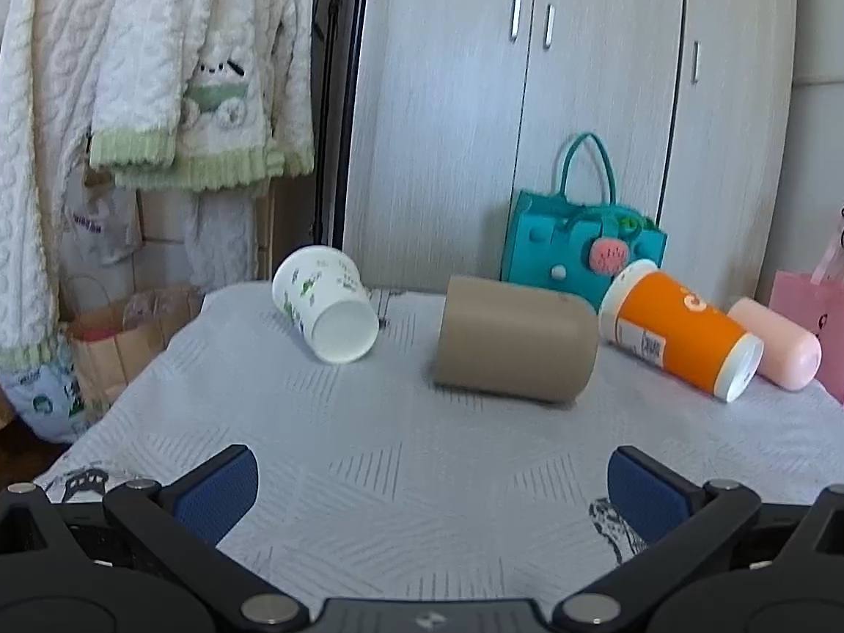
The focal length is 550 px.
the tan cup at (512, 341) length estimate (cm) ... 10
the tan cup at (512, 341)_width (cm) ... 7
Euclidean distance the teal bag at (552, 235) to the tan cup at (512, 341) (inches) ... 26
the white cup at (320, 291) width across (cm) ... 6
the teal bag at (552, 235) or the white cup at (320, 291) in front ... white cup
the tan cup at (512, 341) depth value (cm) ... 35
